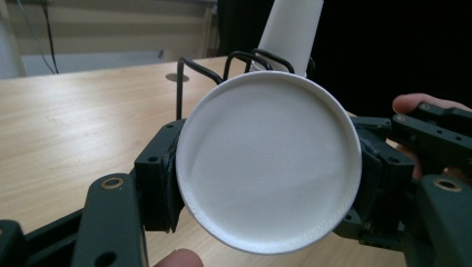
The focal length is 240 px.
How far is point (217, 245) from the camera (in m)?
0.215
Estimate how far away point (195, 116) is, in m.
0.083
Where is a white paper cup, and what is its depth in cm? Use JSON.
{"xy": [267, 159], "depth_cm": 8.3}
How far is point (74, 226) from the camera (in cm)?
6.8
